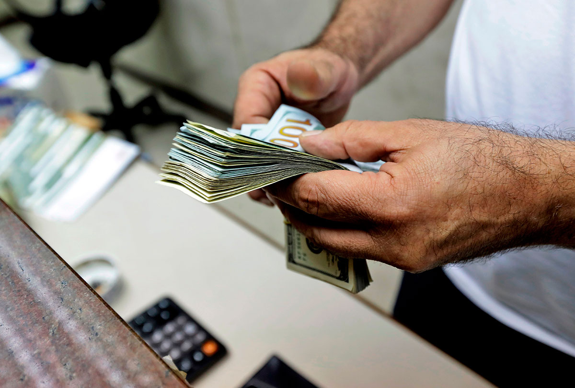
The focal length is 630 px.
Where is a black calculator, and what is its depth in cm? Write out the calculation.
Pixel: (178, 338)
Opposite edges: (142, 312), (213, 363)
Span in pixels = √((213 − 142)² + (363 − 312)²) = 87 px
Actual span ≈ 8.5 cm
Depth = focal length × actual span ÷ span in pixels = 630 × 8.5 ÷ 87 = 61.6 cm
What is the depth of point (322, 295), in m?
0.660
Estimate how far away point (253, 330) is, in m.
0.634
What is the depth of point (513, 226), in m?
0.466
